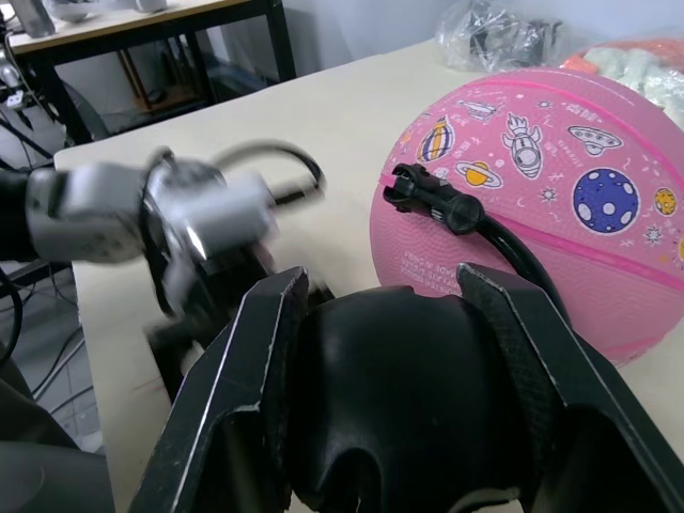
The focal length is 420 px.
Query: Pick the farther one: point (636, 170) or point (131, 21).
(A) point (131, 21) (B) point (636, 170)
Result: (A)
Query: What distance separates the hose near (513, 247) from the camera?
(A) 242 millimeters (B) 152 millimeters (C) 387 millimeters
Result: (B)
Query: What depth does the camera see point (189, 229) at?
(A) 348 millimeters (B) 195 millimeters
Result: (B)
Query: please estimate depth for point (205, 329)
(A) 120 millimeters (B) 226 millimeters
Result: (B)
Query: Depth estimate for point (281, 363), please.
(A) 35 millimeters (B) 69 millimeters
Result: (B)
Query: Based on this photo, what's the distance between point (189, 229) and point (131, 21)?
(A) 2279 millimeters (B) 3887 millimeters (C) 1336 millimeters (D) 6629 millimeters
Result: (C)
